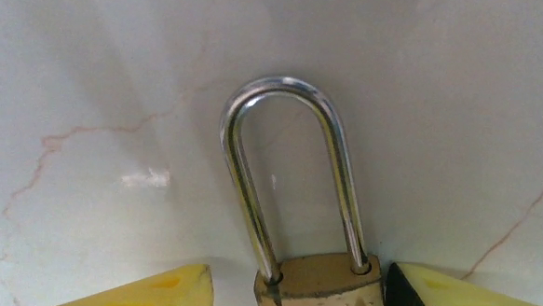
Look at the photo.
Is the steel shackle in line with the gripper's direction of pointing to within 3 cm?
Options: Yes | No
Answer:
No
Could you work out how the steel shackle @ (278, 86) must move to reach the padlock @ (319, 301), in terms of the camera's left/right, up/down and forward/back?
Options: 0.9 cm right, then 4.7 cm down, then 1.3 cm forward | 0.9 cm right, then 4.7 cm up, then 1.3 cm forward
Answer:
0.9 cm right, then 4.7 cm down, then 1.3 cm forward
